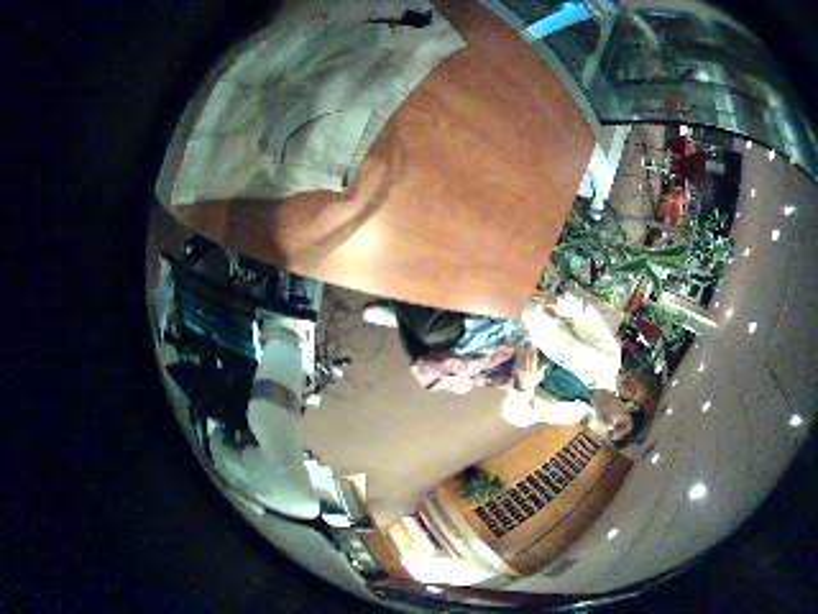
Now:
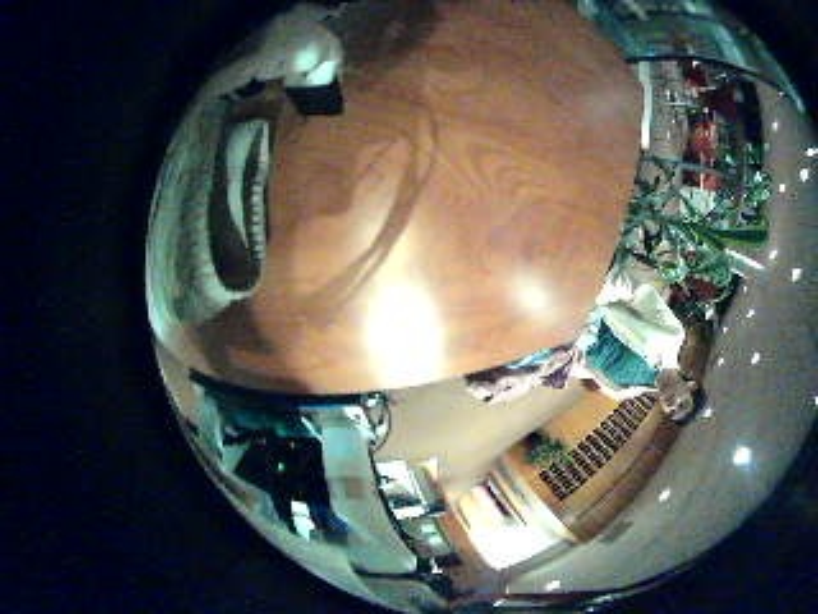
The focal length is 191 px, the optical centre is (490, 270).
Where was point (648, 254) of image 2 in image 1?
[592, 283]
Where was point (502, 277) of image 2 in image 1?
[461, 227]
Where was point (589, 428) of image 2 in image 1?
[529, 469]
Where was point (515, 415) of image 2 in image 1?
[453, 442]
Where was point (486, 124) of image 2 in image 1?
[477, 133]
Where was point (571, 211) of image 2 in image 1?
[518, 201]
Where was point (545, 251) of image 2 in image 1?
[496, 223]
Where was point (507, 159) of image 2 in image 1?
[483, 155]
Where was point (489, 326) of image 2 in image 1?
[447, 262]
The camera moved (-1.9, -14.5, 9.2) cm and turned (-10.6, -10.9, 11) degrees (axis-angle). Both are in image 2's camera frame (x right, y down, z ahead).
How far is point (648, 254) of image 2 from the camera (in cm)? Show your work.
Match in image 1: (592, 283)
Lens distortion: too large to triangulate
Depth ≈ 75.9 cm
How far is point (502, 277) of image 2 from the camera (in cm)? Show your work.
Match in image 1: (461, 227)
Lens distortion: small
With the camera's turn undone = (461, 227) rotated by (10.6, 10.9, -11) degrees = (485, 192)
Shift in y = 192 − 277 = -85 px
Pixels from centre = 192 − 270 = -78 px
Depth = (focal length × move down − pixels from centre × move ahead) ÷ shift = (191 × (-14.5) − (-78) × 9.2) ÷ (-85) = (-2769.5 − (-717.6)) ÷ (-85) = -2051.9 ÷ (-85) = 24.1 cm
